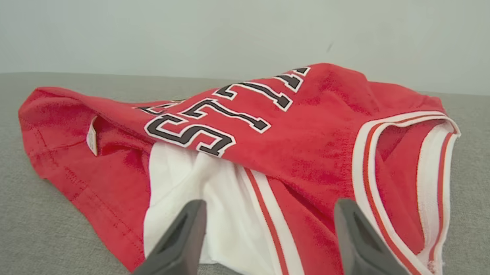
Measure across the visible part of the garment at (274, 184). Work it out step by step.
Real size ≈ 27.3 cm
Endpoints: (73, 202), (448, 170)
Size in pixels = sqrt((448 - 73)^2 + (202 - 170)^2) = 376 px
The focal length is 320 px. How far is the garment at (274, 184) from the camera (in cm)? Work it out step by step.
Distance = focal length * real size / size in pixels = 320 * 27.3 / 376 = 23.2 cm
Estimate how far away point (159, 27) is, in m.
0.576
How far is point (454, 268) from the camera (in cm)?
19.6
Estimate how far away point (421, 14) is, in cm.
47.2
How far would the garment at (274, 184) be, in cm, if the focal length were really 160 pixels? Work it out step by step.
Distance = focal length * real size / size in pixels = 160 * 27.3 / 376 = 11.6 cm
